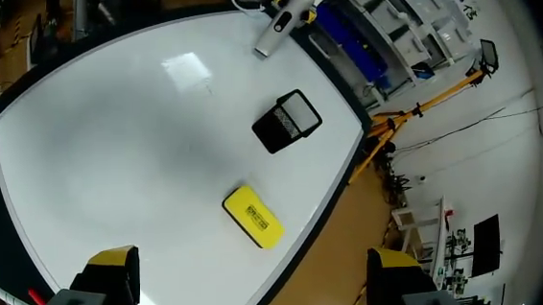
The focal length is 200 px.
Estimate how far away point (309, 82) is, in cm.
55.8
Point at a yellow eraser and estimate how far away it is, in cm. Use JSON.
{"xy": [243, 204], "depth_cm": 31.1}
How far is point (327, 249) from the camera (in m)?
1.40
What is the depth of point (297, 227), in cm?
37.8
